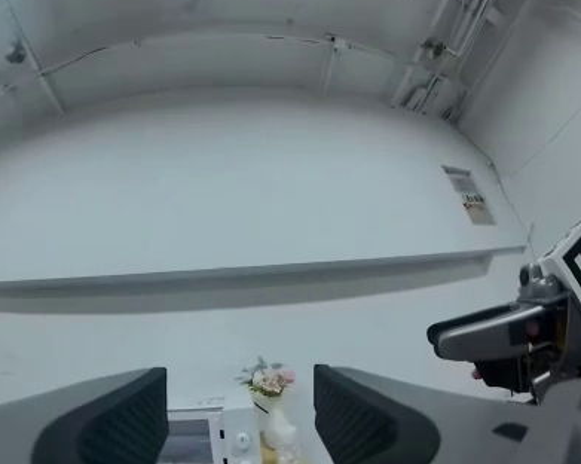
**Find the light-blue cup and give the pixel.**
Not visible

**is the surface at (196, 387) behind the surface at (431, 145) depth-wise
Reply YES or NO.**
NO

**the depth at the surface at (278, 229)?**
Roughly 110cm

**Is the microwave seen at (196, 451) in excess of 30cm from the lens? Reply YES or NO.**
YES

